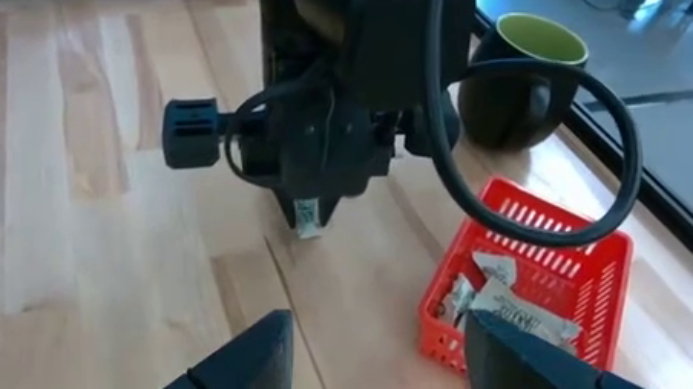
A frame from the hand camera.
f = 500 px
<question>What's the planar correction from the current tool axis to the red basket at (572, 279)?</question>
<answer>169 millimeters right and 103 millimeters down</answer>
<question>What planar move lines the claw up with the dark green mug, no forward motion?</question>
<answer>140 millimeters right and 19 millimeters up</answer>
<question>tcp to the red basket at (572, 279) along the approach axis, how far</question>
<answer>264 millimeters</answer>
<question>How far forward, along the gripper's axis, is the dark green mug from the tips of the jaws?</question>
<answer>358 millimeters</answer>
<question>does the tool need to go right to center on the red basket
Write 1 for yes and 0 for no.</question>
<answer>1</answer>
